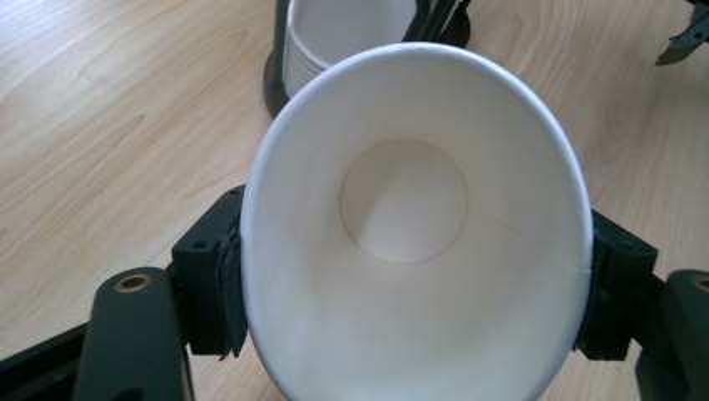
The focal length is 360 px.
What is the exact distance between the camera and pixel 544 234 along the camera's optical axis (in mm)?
82

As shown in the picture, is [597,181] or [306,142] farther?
[597,181]

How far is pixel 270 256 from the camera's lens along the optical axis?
79mm

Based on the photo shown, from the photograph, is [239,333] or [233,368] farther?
[233,368]

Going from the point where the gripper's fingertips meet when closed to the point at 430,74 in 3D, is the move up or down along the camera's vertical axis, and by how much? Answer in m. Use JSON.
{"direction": "up", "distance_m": 0.034}

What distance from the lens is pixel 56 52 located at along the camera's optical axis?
0.23 meters

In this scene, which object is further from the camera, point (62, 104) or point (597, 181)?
point (597, 181)

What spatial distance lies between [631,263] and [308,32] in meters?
0.17

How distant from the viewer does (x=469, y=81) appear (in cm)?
7.5

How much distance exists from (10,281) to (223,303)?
181 mm

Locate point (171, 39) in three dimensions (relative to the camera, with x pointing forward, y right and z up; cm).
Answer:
(25.2, -12.8, 11.3)

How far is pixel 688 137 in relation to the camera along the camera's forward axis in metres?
0.33

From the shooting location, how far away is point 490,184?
3.90 inches

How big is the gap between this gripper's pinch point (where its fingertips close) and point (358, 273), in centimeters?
2.0

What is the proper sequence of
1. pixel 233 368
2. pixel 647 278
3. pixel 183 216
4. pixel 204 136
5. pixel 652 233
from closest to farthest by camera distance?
pixel 647 278, pixel 233 368, pixel 183 216, pixel 204 136, pixel 652 233

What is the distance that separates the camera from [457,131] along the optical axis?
0.312ft

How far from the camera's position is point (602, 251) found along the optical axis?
0.07 meters

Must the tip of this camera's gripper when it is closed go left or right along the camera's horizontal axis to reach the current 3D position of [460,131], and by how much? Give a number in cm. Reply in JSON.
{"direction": "right", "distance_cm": 1.8}

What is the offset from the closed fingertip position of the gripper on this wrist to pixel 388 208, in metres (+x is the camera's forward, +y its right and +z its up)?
(0.021, 0.003, 0.005)

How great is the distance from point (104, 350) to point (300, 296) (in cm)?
4.4

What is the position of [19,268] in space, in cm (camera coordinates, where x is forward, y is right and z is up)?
(17.9, -16.6, -3.4)

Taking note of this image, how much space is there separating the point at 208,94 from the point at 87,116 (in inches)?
2.78

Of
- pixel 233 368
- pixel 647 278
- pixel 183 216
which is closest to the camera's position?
pixel 647 278

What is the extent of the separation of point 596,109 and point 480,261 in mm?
294

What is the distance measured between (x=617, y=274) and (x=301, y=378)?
2.53 inches

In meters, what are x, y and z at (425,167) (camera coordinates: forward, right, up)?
(0.124, 0.024, 0.011)

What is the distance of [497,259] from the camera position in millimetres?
95
